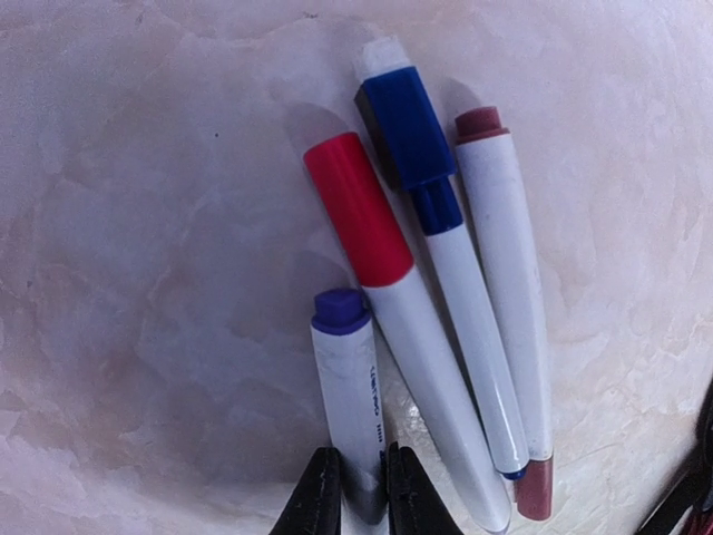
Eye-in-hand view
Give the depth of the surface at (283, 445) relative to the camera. 9.2 cm
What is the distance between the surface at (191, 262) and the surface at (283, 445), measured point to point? 5.1 cm
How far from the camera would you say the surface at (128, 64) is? 7.1 cm
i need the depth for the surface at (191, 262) 8.1 cm
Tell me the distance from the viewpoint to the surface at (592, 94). 8.7 cm
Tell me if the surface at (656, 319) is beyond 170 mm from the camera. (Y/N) N
